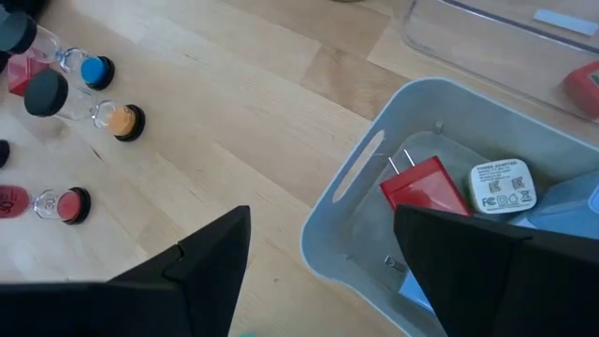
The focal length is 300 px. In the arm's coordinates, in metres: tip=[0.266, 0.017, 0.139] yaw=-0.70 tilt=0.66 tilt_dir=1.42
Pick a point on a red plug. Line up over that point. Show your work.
Red plug: at (426, 187)
Where the gripper would land: (381, 222)
Gap right in the image: about 0.036 m
Gap up in the image: about 0.024 m
Image right, in the arm's axes = (cos(yaw), sin(yaw)) = (cos(-0.70), sin(-0.70)) = (0.765, -0.644)
Image up, in the arm's axes = (-sin(yaw), cos(yaw)) = (0.644, 0.765)
Move = gap right * image right + gap up * image up = 0.036 * (0.765, -0.644) + 0.024 * (0.644, 0.765) = (0.043, -0.005) m
Target = tip + move = (0.266, 0.017) + (0.043, -0.005) = (0.309, 0.012) m
Length of the move = sqrt(0.043^2 + (-0.005)^2) = 0.043 m
Lined up before moving (within 0.02 m)? 0.043 >= 0.02, so no
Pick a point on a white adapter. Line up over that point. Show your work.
White adapter: at (501, 185)
Where the gripper would land: (381, 222)
Gap right in the image: about 0.079 m
Gap up in the image: about 0.022 m
Image right, in the arm's axes = (cos(yaw), sin(yaw)) = (cos(-0.70), sin(-0.70)) = (0.765, -0.644)
Image up, in the arm's axes = (-sin(yaw), cos(yaw)) = (0.644, 0.765)
Move = gap right * image right + gap up * image up = 0.079 * (0.765, -0.644) + 0.022 * (0.644, 0.765) = (0.075, -0.034) m
Target = tip + move = (0.266, 0.017) + (0.075, -0.034) = (0.341, -0.017) m
Length of the move = sqrt(0.075^2 + (-0.034)^2) = 0.082 m
Lined up before moving (within 0.02 m)? 0.082 >= 0.02, so no
